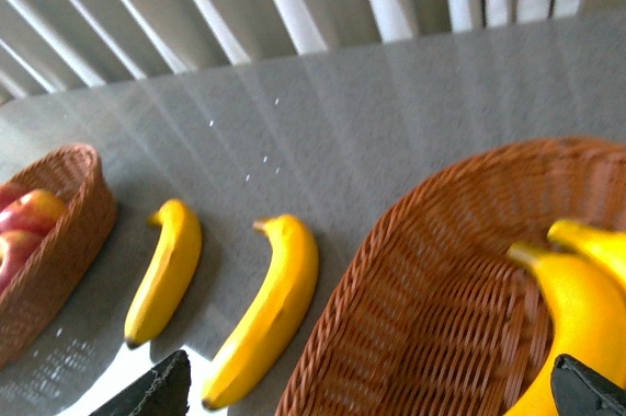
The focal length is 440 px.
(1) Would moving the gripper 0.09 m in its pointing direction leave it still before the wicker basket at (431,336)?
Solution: yes
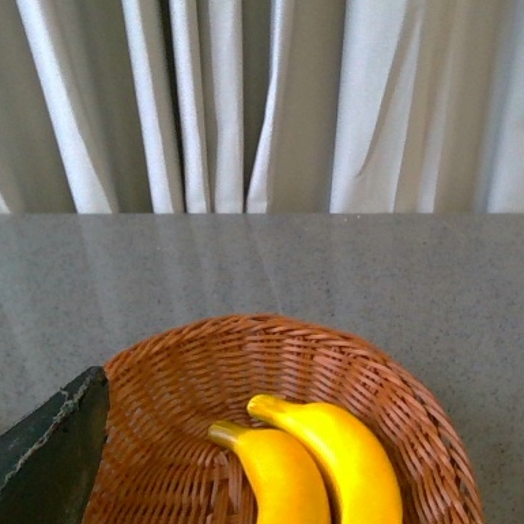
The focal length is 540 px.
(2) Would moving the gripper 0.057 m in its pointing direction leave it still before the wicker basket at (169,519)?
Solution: yes
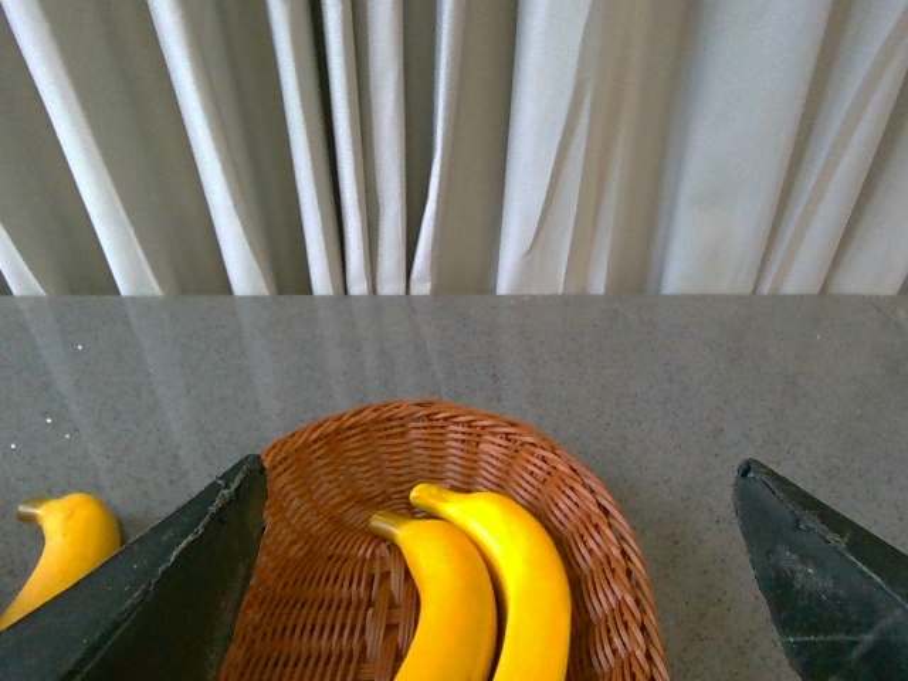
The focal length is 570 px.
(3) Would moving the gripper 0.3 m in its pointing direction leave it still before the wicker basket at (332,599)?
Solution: no
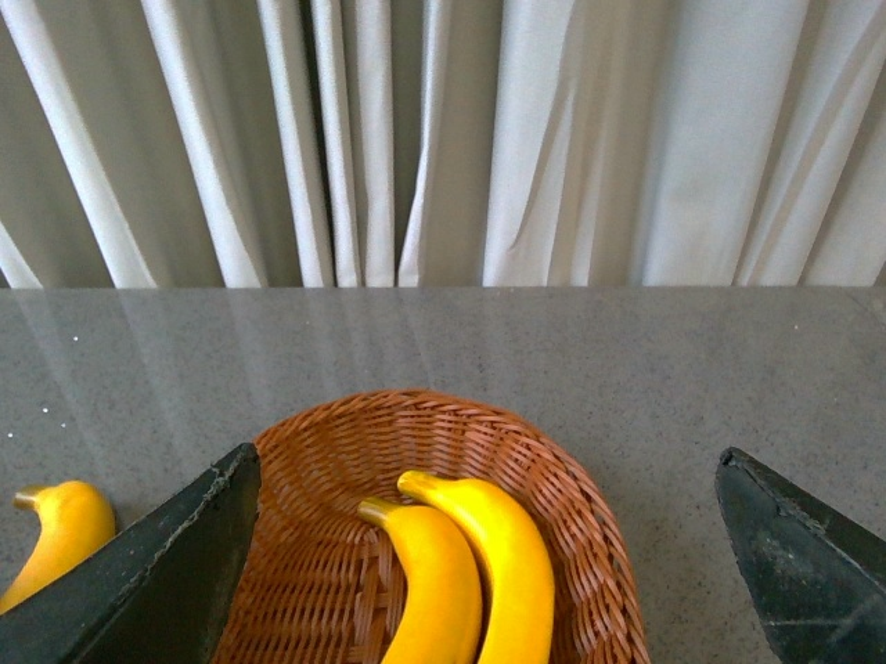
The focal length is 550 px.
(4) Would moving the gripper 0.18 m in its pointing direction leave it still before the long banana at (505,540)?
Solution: no
